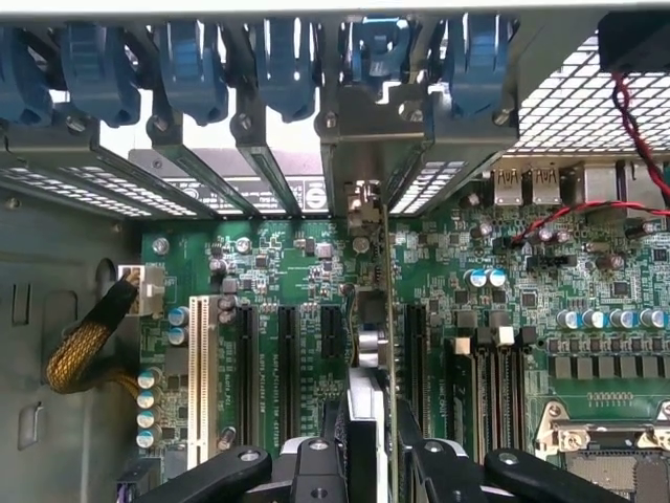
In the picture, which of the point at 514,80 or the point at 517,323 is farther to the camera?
the point at 517,323

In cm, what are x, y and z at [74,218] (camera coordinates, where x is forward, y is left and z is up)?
(16.8, 10.7, 1.6)

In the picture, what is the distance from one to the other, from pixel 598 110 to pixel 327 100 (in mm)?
92

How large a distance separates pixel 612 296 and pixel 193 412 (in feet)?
0.693

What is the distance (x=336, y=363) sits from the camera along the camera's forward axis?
0.665 feet

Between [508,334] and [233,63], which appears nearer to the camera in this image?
[233,63]

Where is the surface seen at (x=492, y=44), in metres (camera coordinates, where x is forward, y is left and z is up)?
(0.082, -0.032, 0.043)

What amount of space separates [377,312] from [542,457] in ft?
0.415

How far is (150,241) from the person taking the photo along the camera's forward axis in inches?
8.18

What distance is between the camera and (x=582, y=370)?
0.638 feet

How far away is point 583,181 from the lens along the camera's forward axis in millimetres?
181

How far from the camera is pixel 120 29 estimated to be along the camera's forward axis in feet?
0.279

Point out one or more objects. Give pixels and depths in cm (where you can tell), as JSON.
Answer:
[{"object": "motherboard", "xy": [293, 263], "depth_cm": 20.6}, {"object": "gpu", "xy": [366, 334]}]

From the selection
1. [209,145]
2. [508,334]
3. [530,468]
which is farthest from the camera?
[508,334]

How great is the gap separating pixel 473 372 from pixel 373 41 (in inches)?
5.37

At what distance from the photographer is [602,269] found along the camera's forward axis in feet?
0.670

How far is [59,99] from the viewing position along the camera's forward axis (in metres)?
0.097

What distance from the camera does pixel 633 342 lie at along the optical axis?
200 mm
